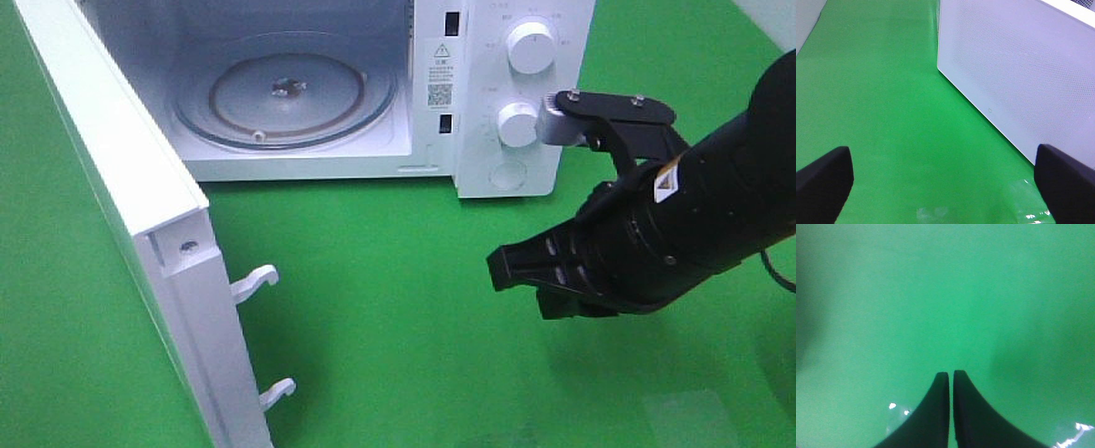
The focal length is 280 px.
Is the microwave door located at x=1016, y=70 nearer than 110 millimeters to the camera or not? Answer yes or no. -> No.
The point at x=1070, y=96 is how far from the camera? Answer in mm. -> Approximately 208 millimeters.
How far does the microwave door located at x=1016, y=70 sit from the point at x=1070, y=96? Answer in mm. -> Approximately 53 millimeters.
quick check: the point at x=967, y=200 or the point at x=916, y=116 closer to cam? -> The point at x=967, y=200.
